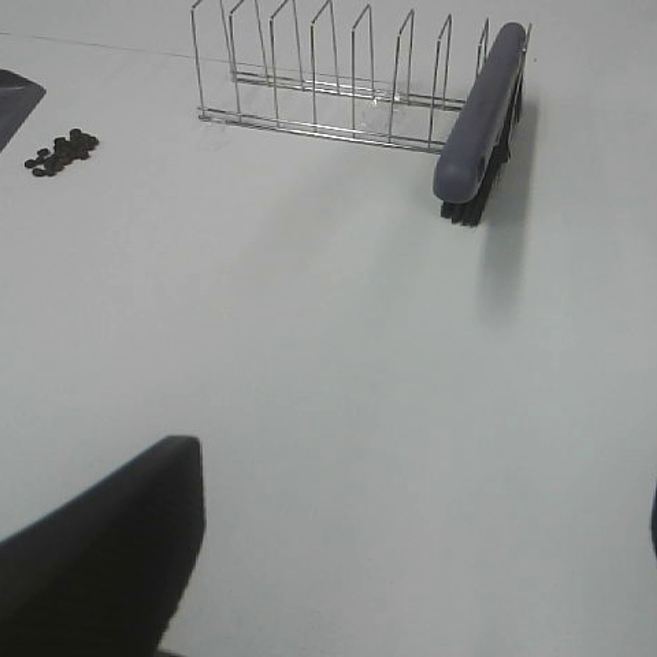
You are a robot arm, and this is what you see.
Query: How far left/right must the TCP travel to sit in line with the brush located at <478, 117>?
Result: right: 4.0 cm
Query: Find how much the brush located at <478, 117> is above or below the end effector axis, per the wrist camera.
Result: up: 2.6 cm
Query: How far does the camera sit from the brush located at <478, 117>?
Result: 45.7 cm
